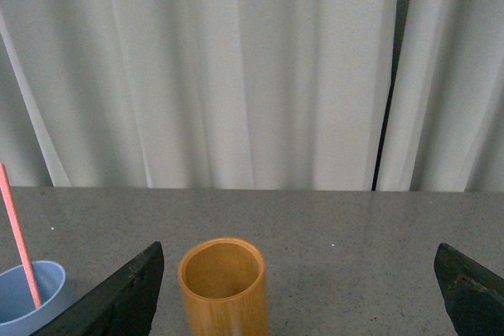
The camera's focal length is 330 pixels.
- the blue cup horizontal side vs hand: Left
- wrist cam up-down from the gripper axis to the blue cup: 0.18 meters down
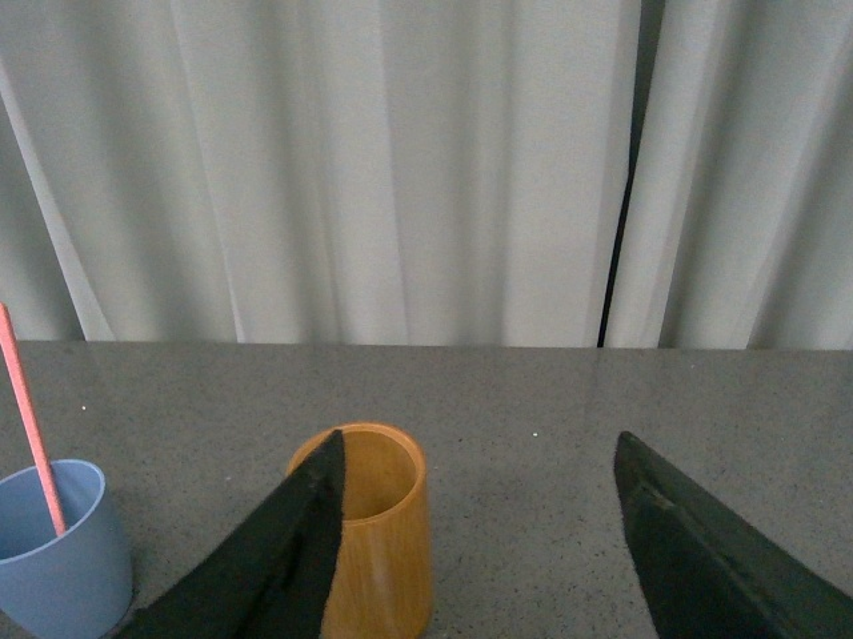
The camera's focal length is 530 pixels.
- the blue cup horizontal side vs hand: Left
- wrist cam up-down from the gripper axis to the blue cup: 0.21 meters down
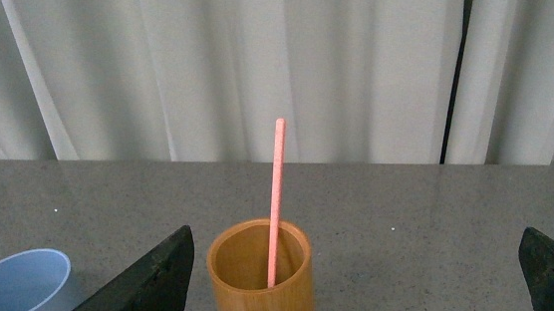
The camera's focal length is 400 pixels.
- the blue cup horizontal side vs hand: Left
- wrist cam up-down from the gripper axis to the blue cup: 0.22 meters down
